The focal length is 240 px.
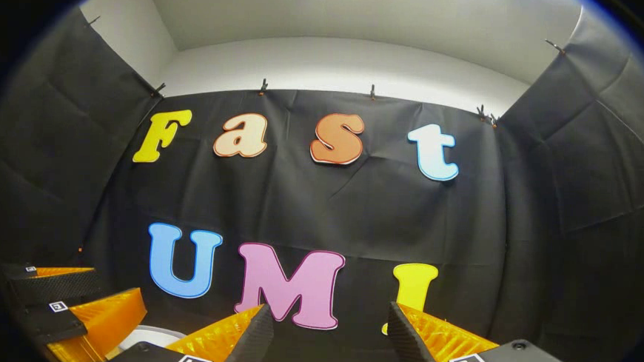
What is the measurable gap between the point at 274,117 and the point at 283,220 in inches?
18.48

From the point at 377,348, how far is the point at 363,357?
60 mm

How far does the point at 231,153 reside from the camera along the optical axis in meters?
0.83

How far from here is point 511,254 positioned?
0.61 metres

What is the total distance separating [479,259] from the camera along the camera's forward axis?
0.64m

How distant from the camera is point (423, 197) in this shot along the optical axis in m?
0.75

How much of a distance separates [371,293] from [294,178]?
1.625 feet

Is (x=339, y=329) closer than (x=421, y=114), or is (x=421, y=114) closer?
(x=339, y=329)

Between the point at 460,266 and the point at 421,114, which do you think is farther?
the point at 421,114

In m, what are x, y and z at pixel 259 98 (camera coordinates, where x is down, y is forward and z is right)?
(-0.408, 0.947, -0.269)

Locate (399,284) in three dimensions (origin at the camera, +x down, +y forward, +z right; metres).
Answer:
(0.365, 0.648, 0.244)

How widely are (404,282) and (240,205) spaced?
611 millimetres

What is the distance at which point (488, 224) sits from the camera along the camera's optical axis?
2.243ft

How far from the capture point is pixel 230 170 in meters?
0.81

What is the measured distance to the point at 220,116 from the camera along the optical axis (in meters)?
0.91

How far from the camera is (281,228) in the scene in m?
0.76

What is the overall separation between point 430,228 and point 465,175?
279mm

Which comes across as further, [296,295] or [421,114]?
[421,114]

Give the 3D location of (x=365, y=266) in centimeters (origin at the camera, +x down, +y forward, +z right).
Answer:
(29.8, 67.5, 13.3)

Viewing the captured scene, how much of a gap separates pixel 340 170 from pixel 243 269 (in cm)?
49.3

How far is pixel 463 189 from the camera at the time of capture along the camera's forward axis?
75.1 cm
